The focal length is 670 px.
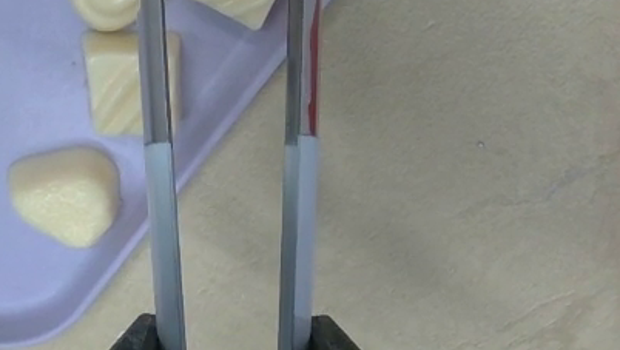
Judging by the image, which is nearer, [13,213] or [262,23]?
[262,23]

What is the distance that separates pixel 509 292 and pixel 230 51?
140mm

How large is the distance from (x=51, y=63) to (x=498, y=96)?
13.4cm

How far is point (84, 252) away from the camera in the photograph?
0.693 ft

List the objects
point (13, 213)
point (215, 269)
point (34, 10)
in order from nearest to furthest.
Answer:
point (34, 10) < point (13, 213) < point (215, 269)

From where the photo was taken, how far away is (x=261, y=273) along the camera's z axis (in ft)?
0.760

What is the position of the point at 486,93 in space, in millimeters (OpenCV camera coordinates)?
(54, -24, 218)

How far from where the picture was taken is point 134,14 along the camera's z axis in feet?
0.582

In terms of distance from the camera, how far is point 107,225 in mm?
195

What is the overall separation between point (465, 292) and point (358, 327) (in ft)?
0.136

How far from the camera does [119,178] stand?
0.201 meters

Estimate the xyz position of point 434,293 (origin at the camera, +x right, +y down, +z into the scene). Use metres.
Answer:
(0.045, 0.044, 0.250)

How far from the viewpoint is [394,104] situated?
0.701 ft

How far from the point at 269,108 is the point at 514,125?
8.0cm

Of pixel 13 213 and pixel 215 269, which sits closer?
pixel 13 213

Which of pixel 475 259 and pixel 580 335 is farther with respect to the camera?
pixel 580 335

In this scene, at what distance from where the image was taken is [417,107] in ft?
0.706

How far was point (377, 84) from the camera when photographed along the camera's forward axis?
20.9 centimetres

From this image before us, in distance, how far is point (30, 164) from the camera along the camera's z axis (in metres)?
0.192

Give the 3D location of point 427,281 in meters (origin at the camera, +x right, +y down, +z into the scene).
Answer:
(0.043, 0.039, 0.247)

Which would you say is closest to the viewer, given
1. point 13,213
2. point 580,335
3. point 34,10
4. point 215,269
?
point 34,10

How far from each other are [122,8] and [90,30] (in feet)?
0.047

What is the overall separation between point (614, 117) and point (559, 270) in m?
0.059
